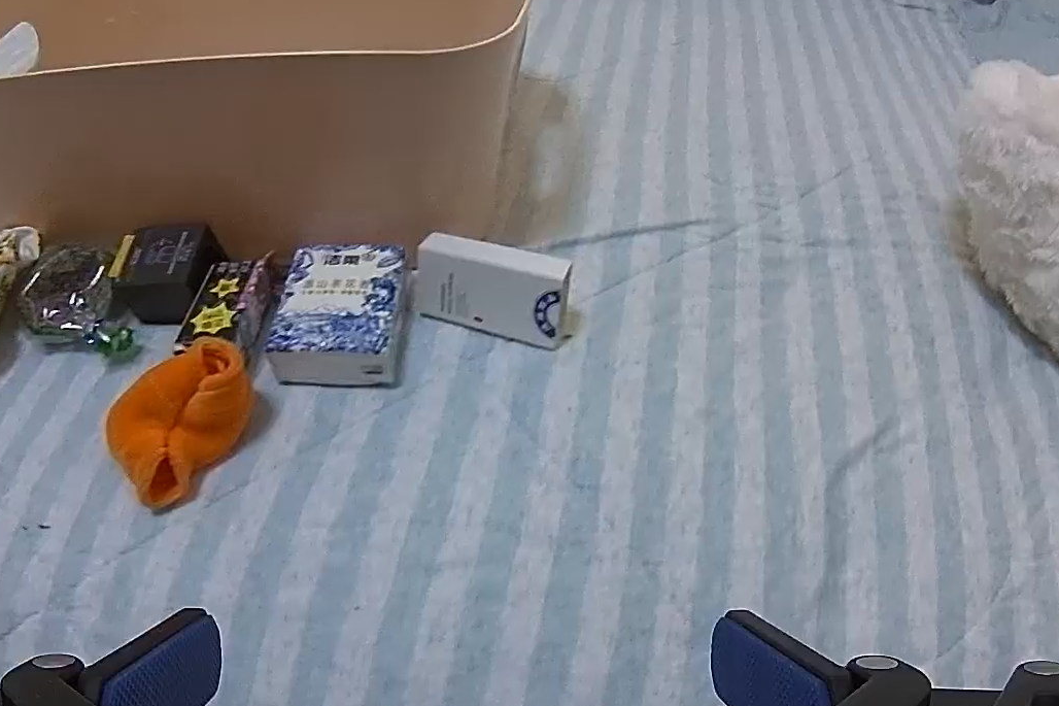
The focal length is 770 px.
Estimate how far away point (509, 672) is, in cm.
22.7
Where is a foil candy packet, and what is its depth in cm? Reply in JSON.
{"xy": [68, 303], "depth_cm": 29.2}
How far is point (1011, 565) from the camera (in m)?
0.24
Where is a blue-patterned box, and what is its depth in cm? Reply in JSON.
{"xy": [341, 313], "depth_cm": 27.9}
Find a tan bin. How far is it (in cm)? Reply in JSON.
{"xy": [235, 107], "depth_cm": 25.2}
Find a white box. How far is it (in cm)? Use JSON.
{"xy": [498, 289], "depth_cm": 28.5}
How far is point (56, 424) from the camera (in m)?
0.28
